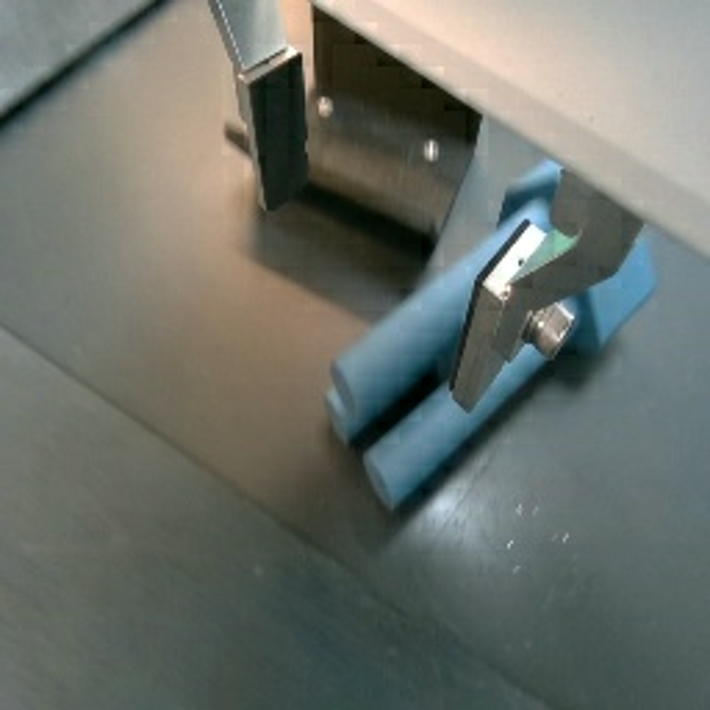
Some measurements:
[request] Would pixel x=608, y=156 be more than 3 centimeters from the camera in this shot?
[reply] Yes.
[request] How far away does pixel x=403, y=475 sit from the point where this was shot? Use centimeters. Round it. Reply in plain English.
[reply] 16 centimeters.
[request] How far from the camera would you say pixel x=65, y=653 is? Use centimeters. Round it. Reply in plain English.
[reply] Approximately 10 centimeters.
[request] Camera distance of pixel x=522, y=600? Use centimeters. Round it. Reply in plain English.
[reply] Its depth is about 17 centimeters.
[request] What's the depth of pixel x=253, y=434 in this frame? Use centimeters. Round it. Reply in plain English.
[reply] It's roughly 20 centimeters from the lens.
[request] How far away does pixel x=98, y=422 sit from the point where this was shot? Use centimeters. Round it. Reply in plain English.
[reply] Its depth is about 18 centimeters.
[request] Determine whether pixel x=298, y=544 is positioned at a distance of less than 7 centimeters from the camera.
[reply] No.
